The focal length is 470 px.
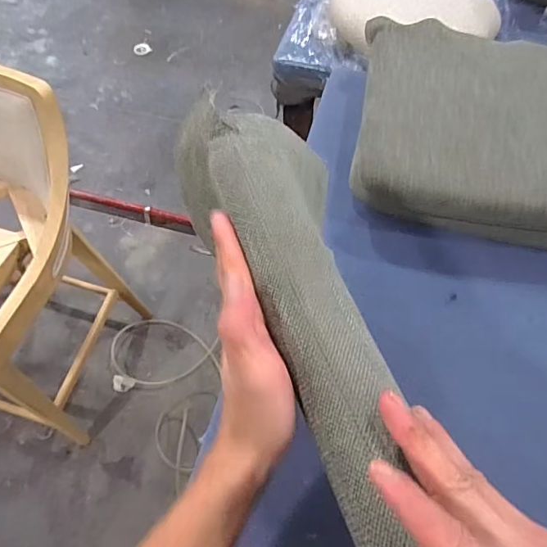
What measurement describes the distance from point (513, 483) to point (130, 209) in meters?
1.537

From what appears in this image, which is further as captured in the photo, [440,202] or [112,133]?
[112,133]

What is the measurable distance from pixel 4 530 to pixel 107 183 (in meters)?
1.195

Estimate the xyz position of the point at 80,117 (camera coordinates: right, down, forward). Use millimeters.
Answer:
(-822, -670, 2086)

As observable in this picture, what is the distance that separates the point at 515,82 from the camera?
0.856 m

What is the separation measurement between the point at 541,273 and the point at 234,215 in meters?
0.675

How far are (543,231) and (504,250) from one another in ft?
0.225

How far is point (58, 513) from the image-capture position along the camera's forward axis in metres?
1.284

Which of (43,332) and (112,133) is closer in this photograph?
(43,332)

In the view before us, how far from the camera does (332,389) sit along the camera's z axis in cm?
26.0

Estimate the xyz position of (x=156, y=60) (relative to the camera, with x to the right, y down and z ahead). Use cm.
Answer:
(-56.4, -104.4, 235.7)

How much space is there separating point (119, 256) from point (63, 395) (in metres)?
0.654

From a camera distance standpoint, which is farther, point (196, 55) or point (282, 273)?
point (196, 55)

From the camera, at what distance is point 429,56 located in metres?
0.878

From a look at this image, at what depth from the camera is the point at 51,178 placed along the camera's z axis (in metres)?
1.021

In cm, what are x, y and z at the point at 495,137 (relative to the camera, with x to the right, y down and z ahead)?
(37.5, -22.7, 77.4)

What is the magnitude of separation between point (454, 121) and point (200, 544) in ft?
2.463

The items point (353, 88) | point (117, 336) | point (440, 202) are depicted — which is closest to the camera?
point (440, 202)

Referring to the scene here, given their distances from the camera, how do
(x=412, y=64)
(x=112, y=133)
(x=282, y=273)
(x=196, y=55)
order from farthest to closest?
(x=196, y=55), (x=112, y=133), (x=412, y=64), (x=282, y=273)

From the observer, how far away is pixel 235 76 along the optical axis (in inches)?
88.32

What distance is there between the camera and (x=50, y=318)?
159.5 cm

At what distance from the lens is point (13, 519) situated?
1298 millimetres

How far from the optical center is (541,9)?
1.411 meters
